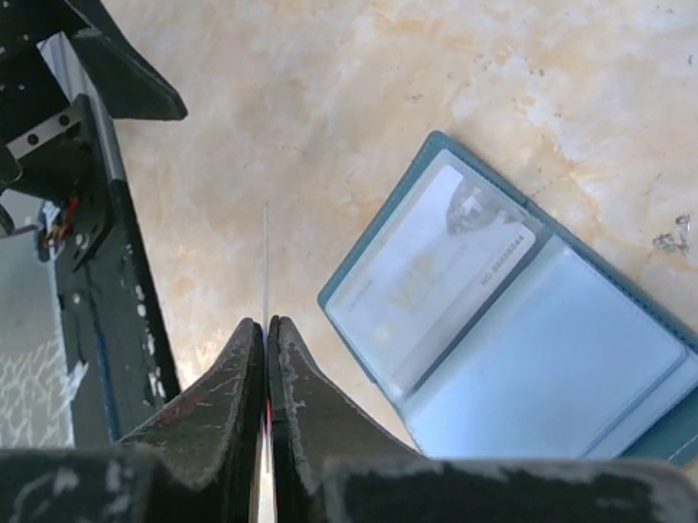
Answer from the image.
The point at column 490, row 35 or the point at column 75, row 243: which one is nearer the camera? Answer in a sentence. Of the point at column 490, row 35 and the point at column 75, row 243, the camera is closer to the point at column 490, row 35.
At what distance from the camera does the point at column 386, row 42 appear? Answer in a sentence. In camera coordinates, the point at column 386, row 42 has a depth of 33.4 cm.
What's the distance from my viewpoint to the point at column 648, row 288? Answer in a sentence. From where the picture was taken, the point at column 648, row 288 is about 22.1 cm away.
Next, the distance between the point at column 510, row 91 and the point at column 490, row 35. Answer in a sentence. As the crow flies, the point at column 510, row 91 to the point at column 490, row 35 is 3.3 cm.
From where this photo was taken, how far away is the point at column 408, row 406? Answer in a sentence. Seen from the camera, the point at column 408, row 406 lies at a depth of 26.7 cm.
